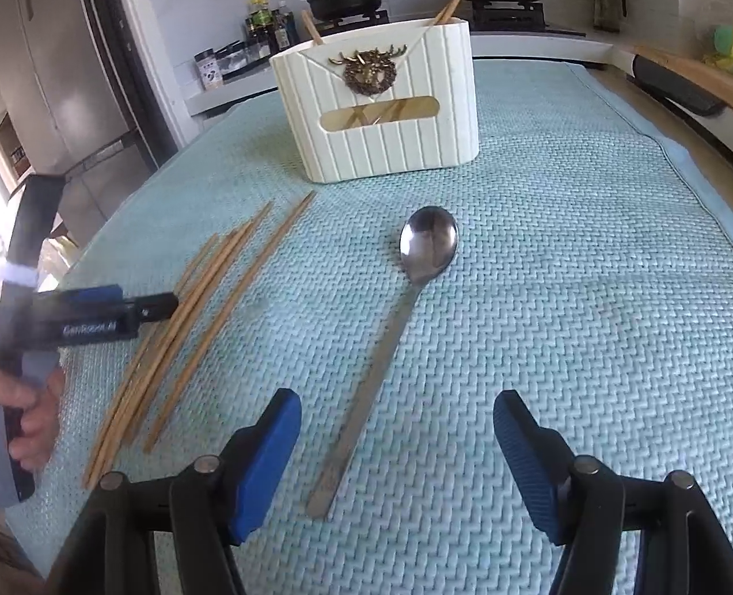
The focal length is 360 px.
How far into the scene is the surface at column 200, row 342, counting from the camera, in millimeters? 210
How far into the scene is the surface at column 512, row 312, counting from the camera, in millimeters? 173
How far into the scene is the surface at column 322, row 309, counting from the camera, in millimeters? 206
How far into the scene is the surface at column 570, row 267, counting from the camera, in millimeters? 184
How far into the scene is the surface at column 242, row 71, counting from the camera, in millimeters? 810
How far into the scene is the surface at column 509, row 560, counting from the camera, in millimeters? 96
